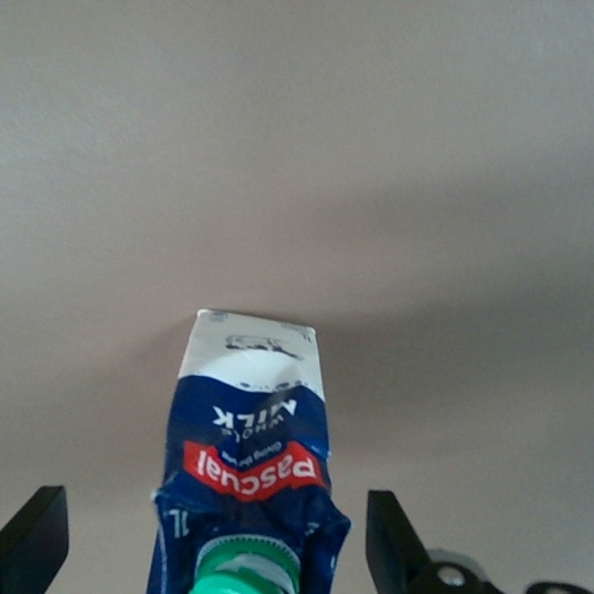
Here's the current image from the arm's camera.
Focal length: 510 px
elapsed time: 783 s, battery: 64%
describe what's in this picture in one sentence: a blue and white carton with a green cap appears upside down on a plain pale surface, with dark gripper fingers on either side at the bottom of the view.
Is the milk at pixel (252,421) less than 0.8 inches from the gripper's fingertips? Yes or no? No
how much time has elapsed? 783 s
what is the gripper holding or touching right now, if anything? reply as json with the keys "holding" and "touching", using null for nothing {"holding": null, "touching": null}
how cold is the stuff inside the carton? can't tell from a photo
